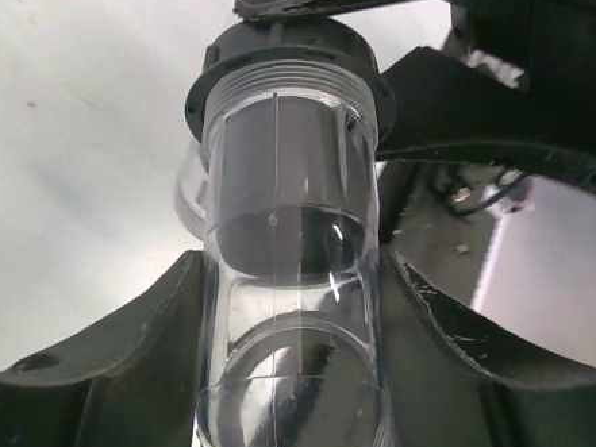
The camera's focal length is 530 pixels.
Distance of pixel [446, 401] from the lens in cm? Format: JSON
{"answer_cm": 7.8}
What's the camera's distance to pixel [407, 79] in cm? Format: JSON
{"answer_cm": 20.2}
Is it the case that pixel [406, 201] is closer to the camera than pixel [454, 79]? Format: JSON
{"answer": false}
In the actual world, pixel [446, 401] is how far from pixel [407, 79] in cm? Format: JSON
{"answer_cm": 15.1}
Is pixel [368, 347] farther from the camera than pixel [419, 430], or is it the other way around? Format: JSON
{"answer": "pixel [368, 347]"}
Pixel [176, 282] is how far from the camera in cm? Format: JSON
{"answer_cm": 11.7}
